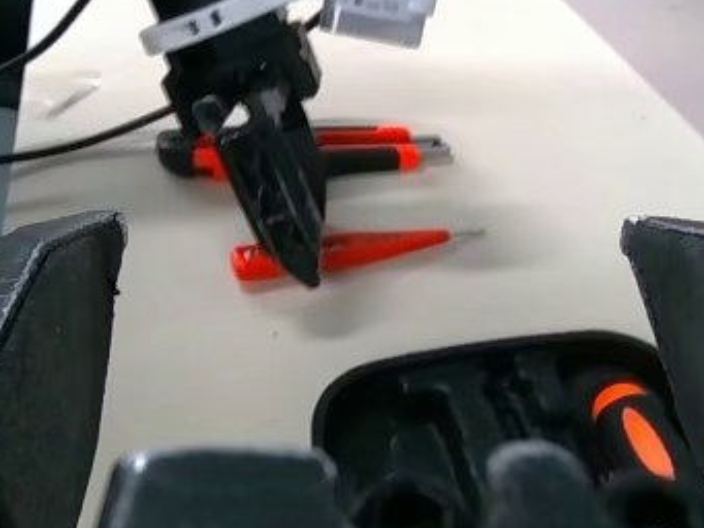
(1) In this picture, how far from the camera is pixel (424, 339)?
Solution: 13.5 inches.
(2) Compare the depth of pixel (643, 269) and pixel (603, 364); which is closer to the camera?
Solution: Pixel (643, 269).
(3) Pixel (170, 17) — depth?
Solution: 12.0 inches.
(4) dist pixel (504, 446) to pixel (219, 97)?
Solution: 6.5 inches.
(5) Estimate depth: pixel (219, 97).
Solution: 12.3 inches.
